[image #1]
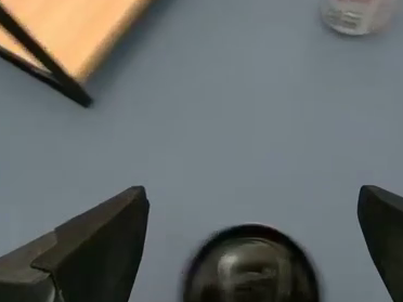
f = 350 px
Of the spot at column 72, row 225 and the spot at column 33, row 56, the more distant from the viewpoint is the spot at column 33, row 56.
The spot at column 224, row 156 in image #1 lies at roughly 318 mm from the camera.
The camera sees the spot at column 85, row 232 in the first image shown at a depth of 75 mm.
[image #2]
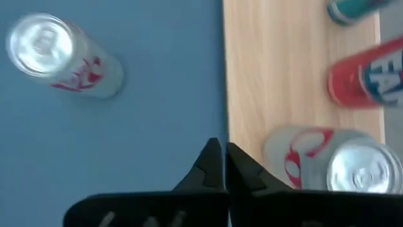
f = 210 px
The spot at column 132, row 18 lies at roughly 306 mm from the camera.
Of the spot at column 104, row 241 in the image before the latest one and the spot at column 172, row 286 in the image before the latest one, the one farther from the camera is the spot at column 172, row 286 in the image before the latest one.
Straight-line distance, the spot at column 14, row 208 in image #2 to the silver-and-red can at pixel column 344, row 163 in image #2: 401 mm.
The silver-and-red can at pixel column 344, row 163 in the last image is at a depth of 144 mm.
